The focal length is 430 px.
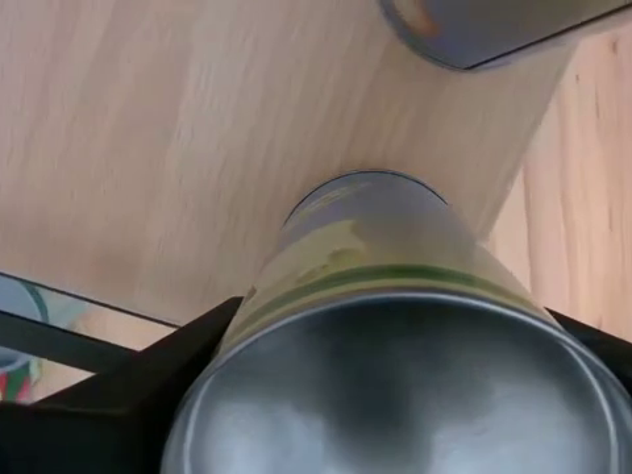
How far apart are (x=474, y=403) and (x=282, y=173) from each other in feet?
0.344

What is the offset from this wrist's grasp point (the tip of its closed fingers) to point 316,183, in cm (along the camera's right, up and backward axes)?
(-1.6, 3.8, -4.2)

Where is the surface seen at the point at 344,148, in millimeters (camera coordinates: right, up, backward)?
(10, 31, -148)

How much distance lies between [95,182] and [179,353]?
0.102 m

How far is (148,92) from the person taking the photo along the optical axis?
0.476 feet

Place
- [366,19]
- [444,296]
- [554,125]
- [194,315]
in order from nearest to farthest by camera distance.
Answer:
[444,296]
[366,19]
[194,315]
[554,125]

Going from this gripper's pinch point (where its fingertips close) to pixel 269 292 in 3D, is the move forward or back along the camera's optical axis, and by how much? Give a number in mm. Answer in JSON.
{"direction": "back", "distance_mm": 32}

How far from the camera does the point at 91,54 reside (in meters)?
0.143

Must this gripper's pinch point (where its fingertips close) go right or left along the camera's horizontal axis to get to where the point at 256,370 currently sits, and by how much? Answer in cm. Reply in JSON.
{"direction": "left", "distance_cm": 2.6}

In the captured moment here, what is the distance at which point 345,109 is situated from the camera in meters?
0.145

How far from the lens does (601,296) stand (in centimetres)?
31.3

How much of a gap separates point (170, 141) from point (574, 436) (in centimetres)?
13.9

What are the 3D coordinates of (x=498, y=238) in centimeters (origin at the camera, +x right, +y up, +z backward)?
(13.3, -0.1, -30.4)

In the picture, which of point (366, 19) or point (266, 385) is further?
point (366, 19)

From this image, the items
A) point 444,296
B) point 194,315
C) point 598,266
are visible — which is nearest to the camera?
point 444,296

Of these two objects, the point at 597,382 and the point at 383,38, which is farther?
the point at 383,38

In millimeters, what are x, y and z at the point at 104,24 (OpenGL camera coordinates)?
(-67, 68, -140)

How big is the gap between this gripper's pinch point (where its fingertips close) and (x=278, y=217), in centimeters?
6.1

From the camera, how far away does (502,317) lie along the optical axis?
63 millimetres

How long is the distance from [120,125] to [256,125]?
4.6 centimetres

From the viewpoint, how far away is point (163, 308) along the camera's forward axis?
0.164 meters

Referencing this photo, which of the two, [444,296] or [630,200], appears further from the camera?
[630,200]

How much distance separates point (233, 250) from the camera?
0.517ft

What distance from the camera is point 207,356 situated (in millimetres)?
78

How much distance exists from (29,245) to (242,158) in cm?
8.4

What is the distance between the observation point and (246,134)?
147 mm

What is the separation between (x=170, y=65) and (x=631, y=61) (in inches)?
11.47
